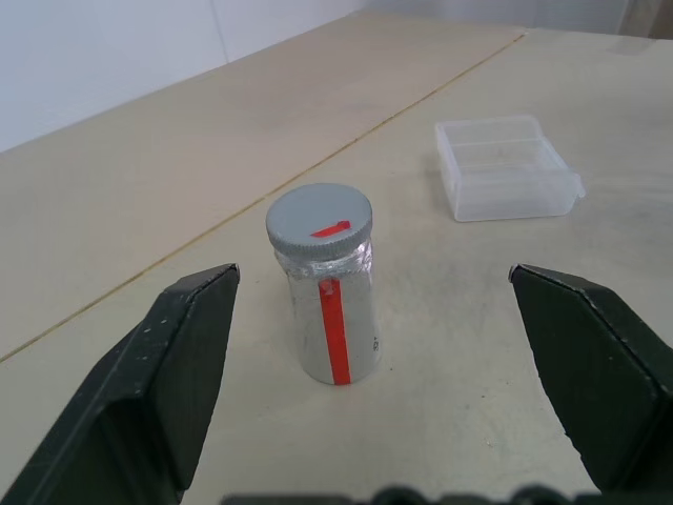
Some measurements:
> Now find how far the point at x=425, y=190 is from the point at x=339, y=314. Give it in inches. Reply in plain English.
It comes to 8.0 in.
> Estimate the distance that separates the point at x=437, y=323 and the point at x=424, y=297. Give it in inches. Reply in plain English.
approx 0.9 in
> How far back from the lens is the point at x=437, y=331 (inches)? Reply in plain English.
The camera is 10.2 in from the point at x=437, y=331.
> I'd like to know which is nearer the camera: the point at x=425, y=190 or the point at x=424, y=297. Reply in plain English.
The point at x=424, y=297 is nearer the lens.
